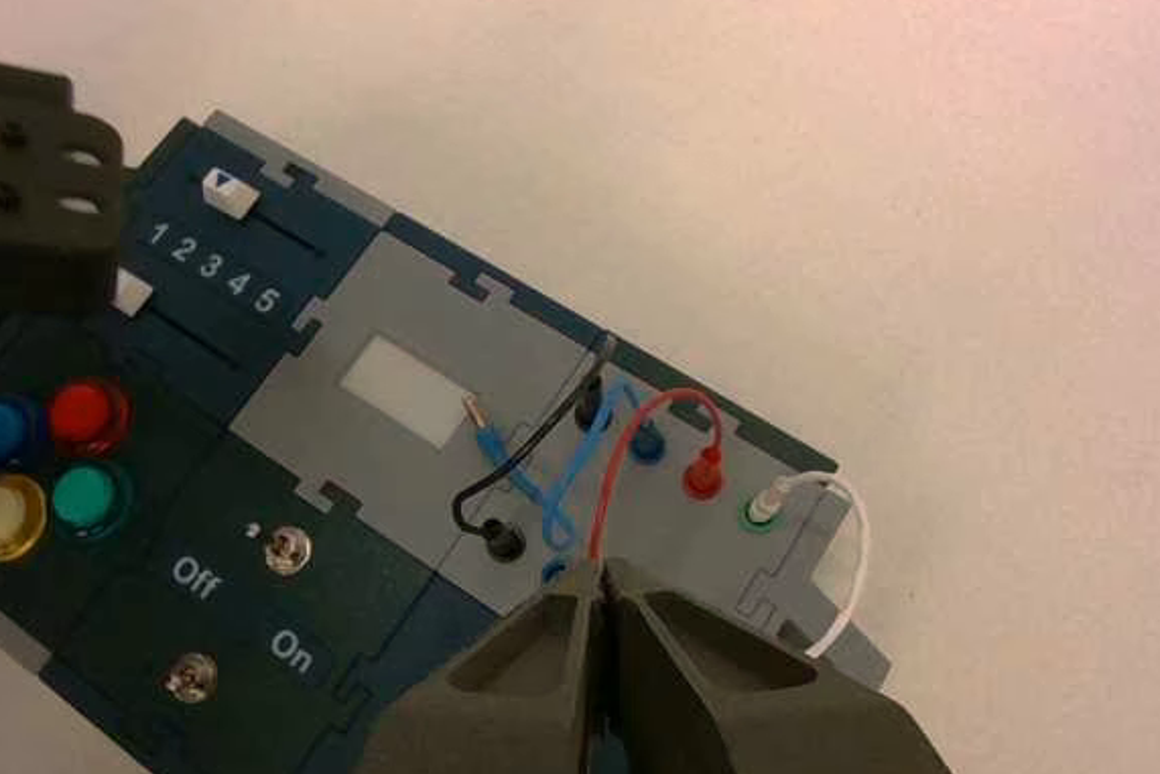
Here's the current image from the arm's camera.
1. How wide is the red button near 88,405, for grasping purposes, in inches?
1.1 in
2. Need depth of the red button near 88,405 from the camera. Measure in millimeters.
323 mm
